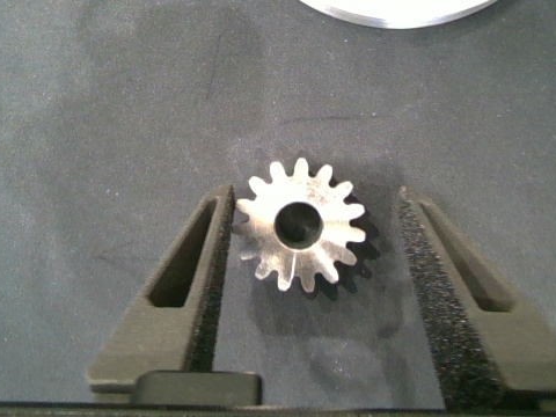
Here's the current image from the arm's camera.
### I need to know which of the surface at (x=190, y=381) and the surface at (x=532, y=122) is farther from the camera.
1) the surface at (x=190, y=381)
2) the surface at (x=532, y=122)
2

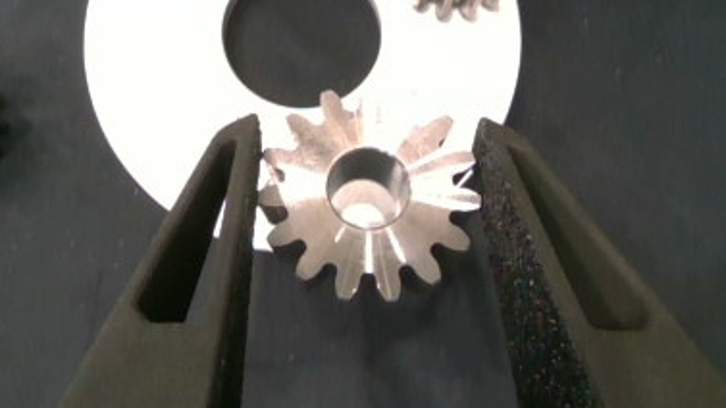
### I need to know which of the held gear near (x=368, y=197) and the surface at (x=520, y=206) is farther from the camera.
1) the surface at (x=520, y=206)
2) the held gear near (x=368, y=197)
2

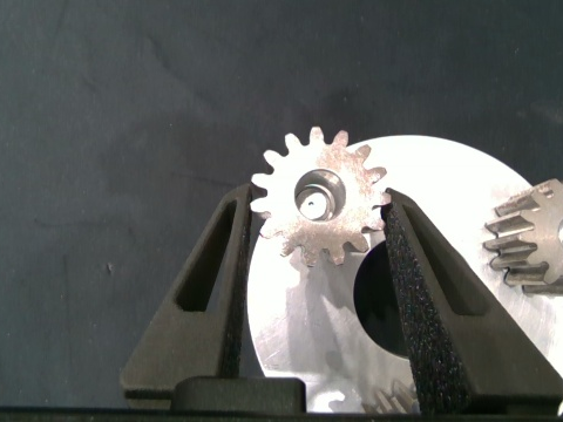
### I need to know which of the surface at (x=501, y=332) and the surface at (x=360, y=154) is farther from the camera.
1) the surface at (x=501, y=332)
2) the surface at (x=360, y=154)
2

